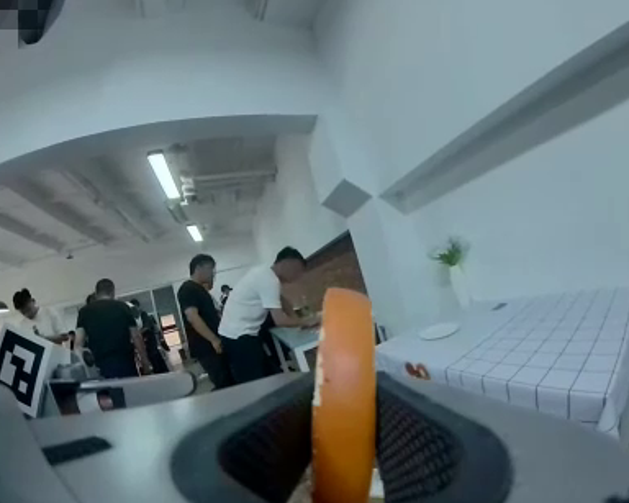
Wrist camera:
1. Guess how far pixel column 177, row 74 is from the lens. Reply in plain English.
The depth is 1.34 meters.
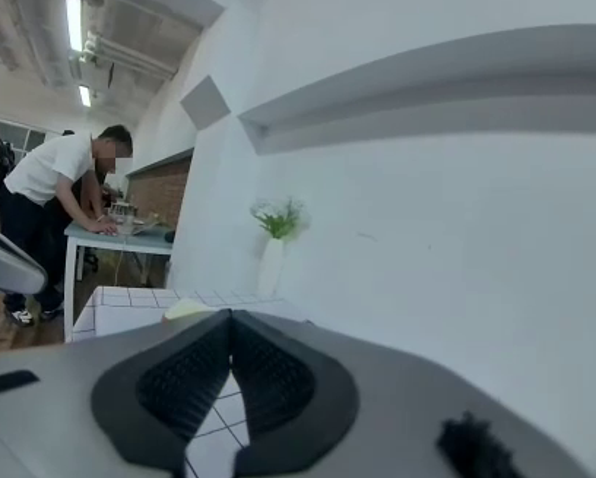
2. Guess how far pixel column 254, row 79 is from the lens. Reply in plain English.
The depth is 0.81 meters.
